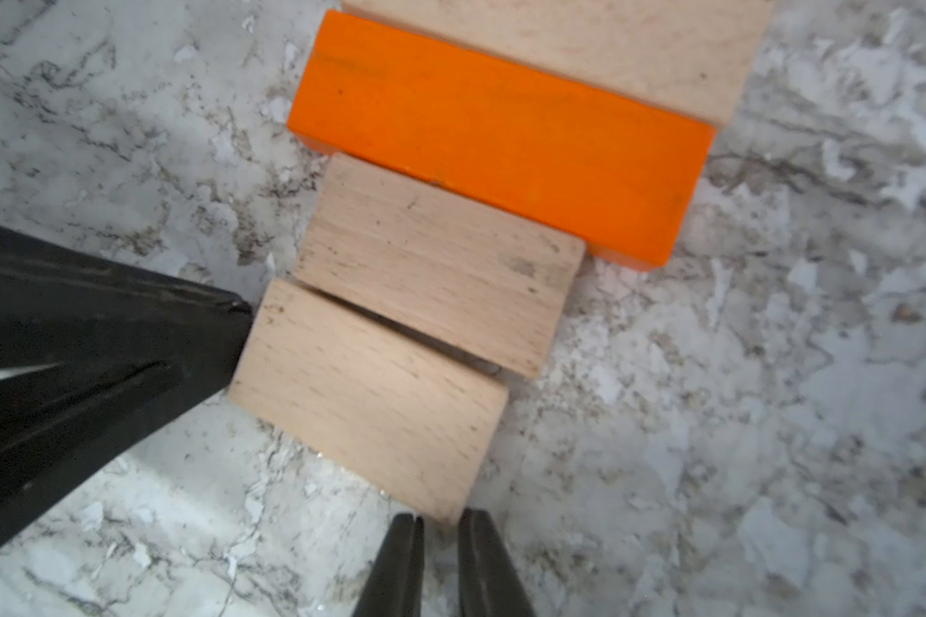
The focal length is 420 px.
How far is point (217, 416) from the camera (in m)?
0.112
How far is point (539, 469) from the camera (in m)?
0.098
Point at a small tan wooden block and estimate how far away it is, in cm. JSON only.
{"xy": [377, 400], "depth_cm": 9.2}
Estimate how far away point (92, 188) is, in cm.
12.0
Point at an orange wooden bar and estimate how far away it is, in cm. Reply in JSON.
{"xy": [528, 141], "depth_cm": 8.9}
